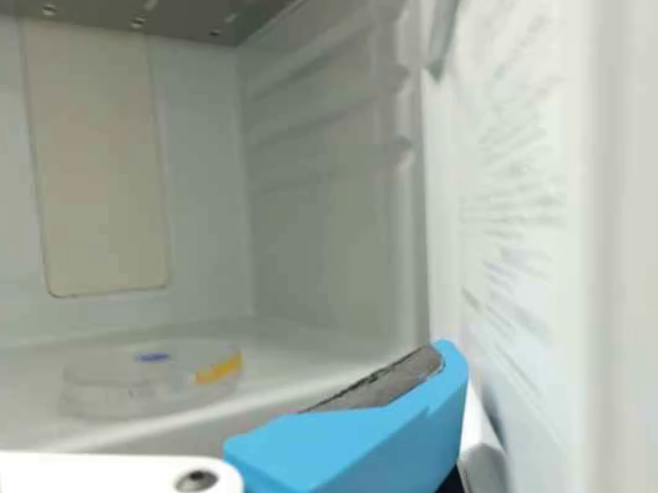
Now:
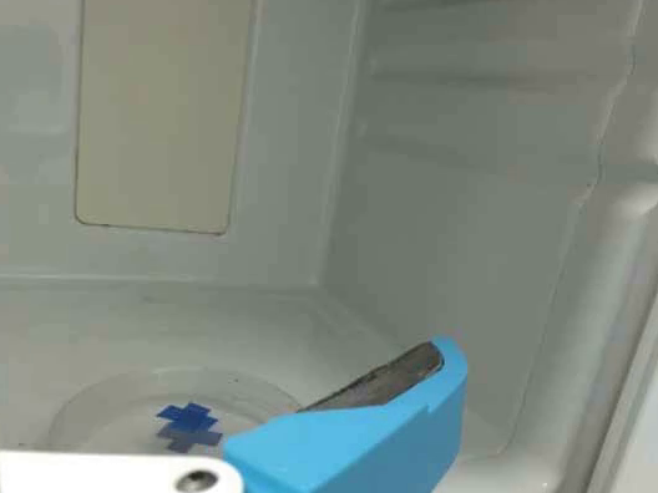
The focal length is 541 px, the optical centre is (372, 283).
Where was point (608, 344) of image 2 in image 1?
[416, 254]
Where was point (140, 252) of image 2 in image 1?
[104, 311]
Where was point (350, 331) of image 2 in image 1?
[279, 330]
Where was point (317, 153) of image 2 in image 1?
[227, 210]
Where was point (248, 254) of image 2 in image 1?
[191, 297]
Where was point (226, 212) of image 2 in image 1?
[165, 267]
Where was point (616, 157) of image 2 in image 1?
[388, 142]
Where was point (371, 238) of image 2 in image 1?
[280, 258]
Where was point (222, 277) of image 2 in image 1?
[173, 319]
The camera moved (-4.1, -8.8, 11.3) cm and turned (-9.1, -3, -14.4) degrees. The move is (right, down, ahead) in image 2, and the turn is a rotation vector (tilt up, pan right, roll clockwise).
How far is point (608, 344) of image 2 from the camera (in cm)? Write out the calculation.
Match in image 1: (416, 254)
Lens distortion: small
Without the rotation = (416, 254) rotated by (9.1, 3, 14.4) degrees = (463, 183)
Parallax in y = 183 - 344 = -161 px
Pixels from centre = 183 - 283 = -100 px
Depth = (focal length * move down - pixels from centre * move ahead) / parallax = (541 * (-8.8) - (-100) * 11.3) / (-161) = (-4760.8 - (-1130)) / (-161) = -3630.8 / (-161) = 22.6 cm
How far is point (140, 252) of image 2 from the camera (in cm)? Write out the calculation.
Match in image 1: (104, 311)
Lens distortion: small
Without the rotation = (104, 311) rotated by (9.1, 3, 14.4) degrees = (147, 162)
Parallax in y = 162 - 252 = -90 px
Pixels from centre = 162 - 283 = -121 px
Depth = (focal length * move down - pixels from centre * move ahead) / parallax = (541 * (-8.8) - (-121) * 11.3) / (-90) = (-4760.8 - (-1367.3)) / (-90) = -3393.5 / (-90) = 37.7 cm
